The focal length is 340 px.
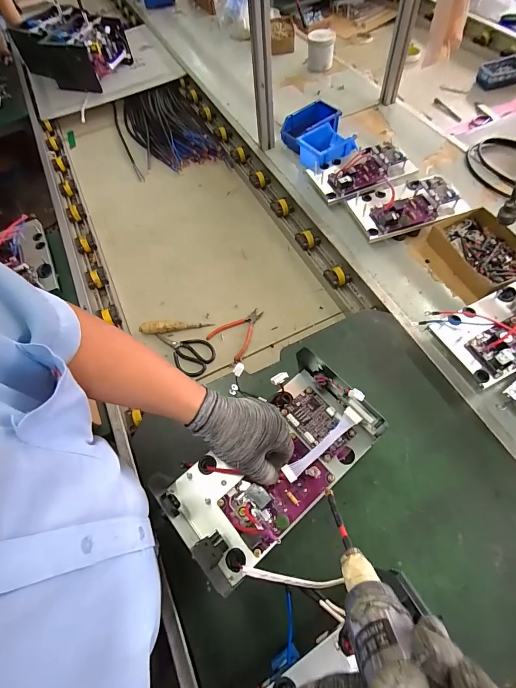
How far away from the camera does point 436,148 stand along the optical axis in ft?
3.385

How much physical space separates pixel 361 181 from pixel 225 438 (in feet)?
2.643

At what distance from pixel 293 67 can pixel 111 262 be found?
1.121 m

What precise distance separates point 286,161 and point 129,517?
113.4cm

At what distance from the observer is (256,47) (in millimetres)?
943

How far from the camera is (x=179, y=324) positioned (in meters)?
0.856

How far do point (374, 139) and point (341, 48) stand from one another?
2.724 feet

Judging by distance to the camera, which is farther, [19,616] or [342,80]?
[342,80]

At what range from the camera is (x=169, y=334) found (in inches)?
33.74

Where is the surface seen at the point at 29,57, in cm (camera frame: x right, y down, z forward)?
(-97.3, -122.1, 145.5)

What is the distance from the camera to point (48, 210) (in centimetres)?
151.5

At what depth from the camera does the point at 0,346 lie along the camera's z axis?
265mm

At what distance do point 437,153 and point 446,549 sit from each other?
3.430ft

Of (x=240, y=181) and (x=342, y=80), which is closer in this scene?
(x=240, y=181)

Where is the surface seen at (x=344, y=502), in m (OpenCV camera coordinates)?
(0.145, 0.265, 0.570)

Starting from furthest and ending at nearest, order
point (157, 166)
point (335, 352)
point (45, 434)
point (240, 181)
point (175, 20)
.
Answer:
point (175, 20)
point (157, 166)
point (240, 181)
point (335, 352)
point (45, 434)

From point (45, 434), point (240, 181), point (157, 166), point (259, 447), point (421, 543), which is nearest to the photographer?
point (45, 434)

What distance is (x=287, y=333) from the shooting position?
838 mm

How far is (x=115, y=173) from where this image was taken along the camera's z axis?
4.216ft

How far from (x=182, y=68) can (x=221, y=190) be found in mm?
703

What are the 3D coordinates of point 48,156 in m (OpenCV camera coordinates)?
(-0.767, -0.688, 1.250)

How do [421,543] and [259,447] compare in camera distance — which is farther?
[421,543]

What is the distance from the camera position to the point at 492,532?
540 mm
